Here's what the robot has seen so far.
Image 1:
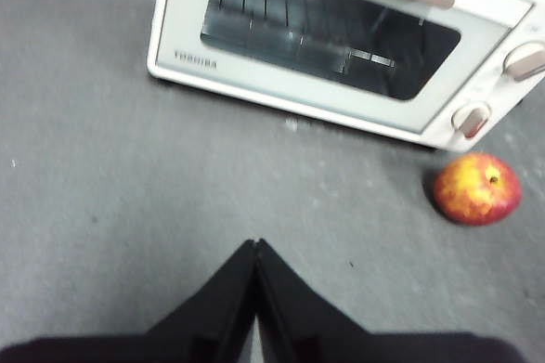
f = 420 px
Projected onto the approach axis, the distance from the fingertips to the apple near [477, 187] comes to 10.8 inches.
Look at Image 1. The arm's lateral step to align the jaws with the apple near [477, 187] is 8.5 inches to the right.
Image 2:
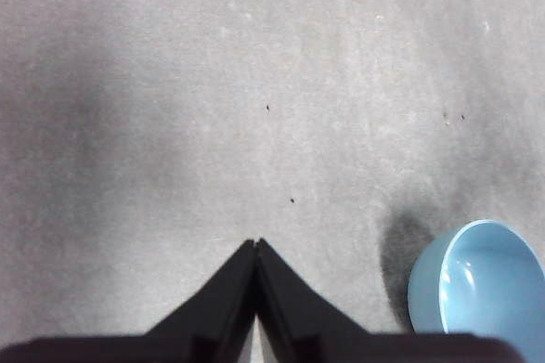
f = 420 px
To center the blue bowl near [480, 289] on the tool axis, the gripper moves 7.3 inches to the right and 5.7 inches down.
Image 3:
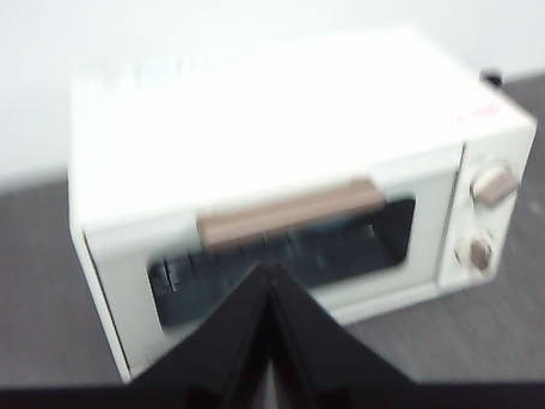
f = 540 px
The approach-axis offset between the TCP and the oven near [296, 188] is 10.2 inches.
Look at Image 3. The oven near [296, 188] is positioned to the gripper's right.
